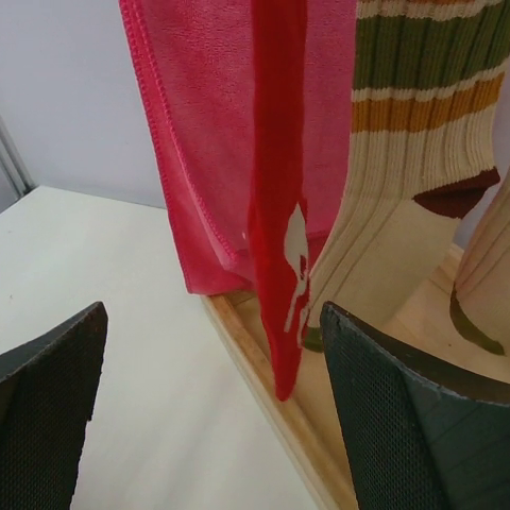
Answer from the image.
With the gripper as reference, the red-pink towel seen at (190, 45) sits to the left.
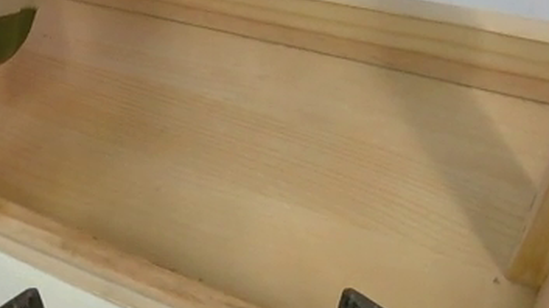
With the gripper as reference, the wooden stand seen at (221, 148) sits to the right.
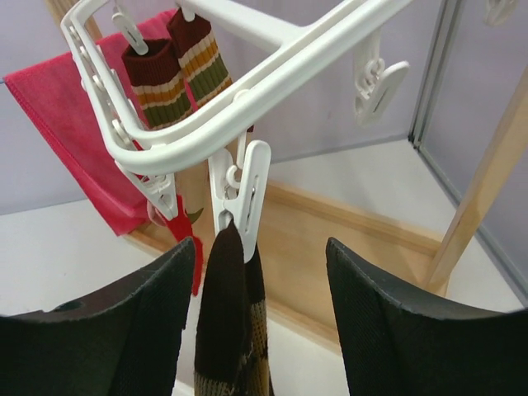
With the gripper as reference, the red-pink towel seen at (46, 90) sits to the left.
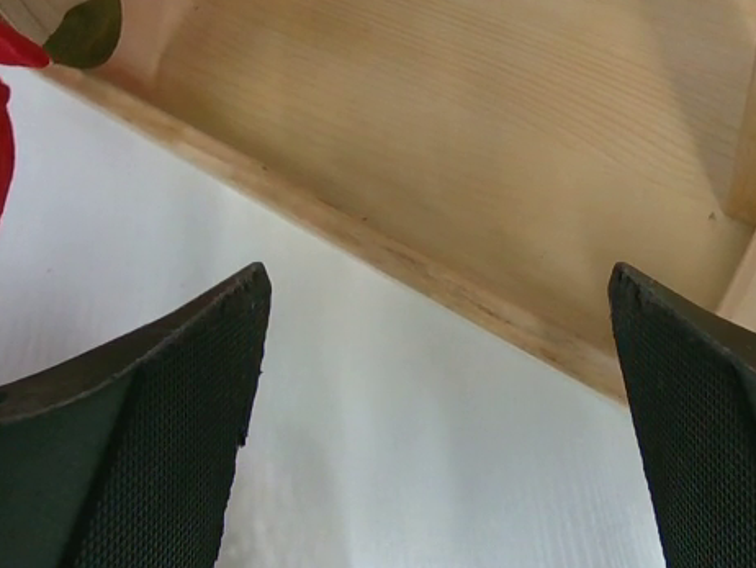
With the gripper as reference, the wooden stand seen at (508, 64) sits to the right.
